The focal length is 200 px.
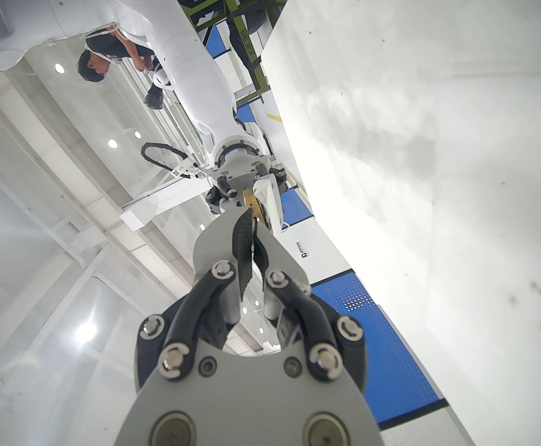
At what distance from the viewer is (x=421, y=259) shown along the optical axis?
0.233 m

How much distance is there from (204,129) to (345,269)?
276.0 centimetres

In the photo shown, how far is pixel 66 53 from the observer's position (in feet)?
10.323

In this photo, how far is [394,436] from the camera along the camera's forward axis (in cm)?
132.2

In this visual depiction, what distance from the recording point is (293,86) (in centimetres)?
40.8

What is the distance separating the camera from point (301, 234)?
11.414 feet

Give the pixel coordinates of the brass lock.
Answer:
[250, 202]

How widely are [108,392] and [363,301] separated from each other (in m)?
3.636

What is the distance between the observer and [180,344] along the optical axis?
6.2 cm

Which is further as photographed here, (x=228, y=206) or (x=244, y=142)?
(x=244, y=142)

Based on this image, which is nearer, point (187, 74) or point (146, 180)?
point (187, 74)

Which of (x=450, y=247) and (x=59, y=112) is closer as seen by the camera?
(x=450, y=247)

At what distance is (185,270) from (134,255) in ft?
4.171

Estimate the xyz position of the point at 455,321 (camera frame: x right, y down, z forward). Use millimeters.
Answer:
(222, 107, 207)

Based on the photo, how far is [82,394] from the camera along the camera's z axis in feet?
7.661

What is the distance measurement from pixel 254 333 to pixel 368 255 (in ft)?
17.384

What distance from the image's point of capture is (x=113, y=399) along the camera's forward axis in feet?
8.631

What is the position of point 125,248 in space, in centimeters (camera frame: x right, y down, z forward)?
(-252.8, 45.4, 384.9)
